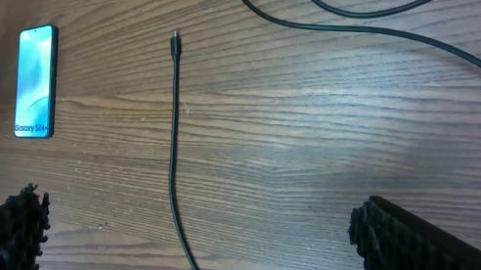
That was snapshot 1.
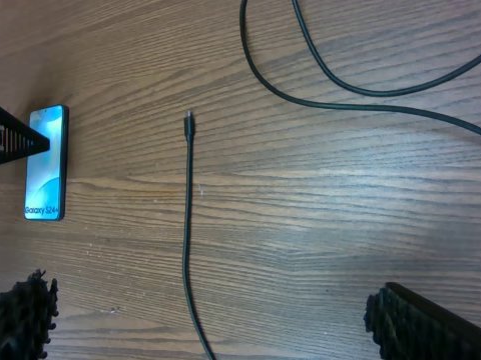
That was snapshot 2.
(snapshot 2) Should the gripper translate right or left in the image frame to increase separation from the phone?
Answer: Right
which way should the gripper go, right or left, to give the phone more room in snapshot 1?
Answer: Right
